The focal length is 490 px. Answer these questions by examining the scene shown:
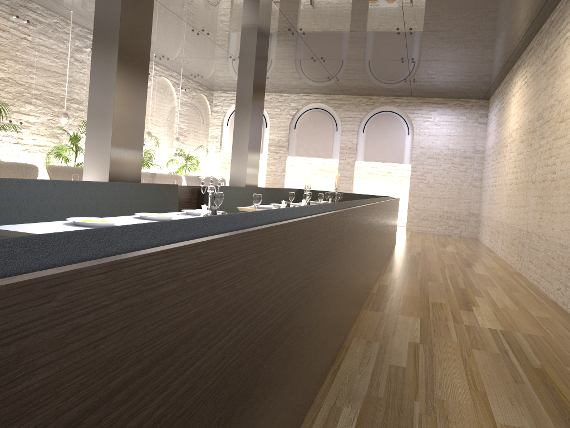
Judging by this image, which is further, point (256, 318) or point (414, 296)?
point (414, 296)

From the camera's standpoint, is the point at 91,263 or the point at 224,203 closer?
the point at 91,263

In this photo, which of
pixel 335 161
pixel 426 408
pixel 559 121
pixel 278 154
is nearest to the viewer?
pixel 426 408

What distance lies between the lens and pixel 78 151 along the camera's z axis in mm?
8889

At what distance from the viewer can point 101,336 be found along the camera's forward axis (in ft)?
2.45

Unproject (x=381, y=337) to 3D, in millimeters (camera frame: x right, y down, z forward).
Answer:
(732, 1101, 3758)

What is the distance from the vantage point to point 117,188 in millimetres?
4454

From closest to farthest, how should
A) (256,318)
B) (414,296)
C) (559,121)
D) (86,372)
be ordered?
(86,372) → (256,318) → (414,296) → (559,121)

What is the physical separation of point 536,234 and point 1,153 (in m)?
8.31

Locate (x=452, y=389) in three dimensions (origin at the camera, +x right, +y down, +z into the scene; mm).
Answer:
(975, 1141, 2876)

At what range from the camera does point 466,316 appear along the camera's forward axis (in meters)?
4.66

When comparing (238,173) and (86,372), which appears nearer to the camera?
(86,372)

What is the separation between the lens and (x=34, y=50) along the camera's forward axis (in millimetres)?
8549

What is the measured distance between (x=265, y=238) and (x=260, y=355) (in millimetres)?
381

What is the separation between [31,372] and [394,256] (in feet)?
27.2

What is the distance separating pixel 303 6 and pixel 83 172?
4.39 meters

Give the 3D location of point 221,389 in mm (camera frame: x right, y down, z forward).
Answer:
(-162, 500, 1256)

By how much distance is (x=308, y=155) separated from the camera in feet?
49.8

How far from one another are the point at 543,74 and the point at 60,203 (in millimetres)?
6871

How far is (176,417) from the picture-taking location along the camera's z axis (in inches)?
40.1

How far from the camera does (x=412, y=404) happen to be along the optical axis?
2.63 m

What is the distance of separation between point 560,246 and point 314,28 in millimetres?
5330

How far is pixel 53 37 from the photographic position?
29.3 feet
